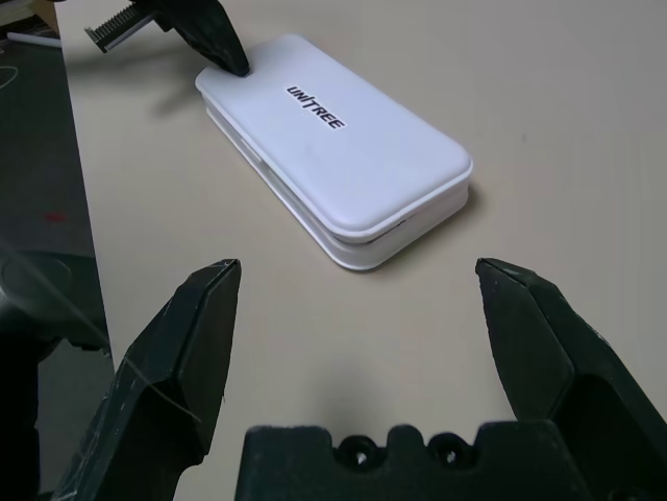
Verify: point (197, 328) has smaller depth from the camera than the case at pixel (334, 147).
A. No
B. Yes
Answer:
B.
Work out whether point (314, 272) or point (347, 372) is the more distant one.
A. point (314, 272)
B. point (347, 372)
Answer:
A.
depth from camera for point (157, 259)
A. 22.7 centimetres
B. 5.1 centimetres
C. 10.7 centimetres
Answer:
A.
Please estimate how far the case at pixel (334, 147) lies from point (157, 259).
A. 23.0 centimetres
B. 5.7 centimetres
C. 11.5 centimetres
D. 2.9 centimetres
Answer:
C.
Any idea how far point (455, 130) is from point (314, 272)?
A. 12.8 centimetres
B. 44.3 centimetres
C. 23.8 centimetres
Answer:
A.
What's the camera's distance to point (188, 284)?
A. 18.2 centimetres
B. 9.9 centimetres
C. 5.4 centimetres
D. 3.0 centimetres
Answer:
B.
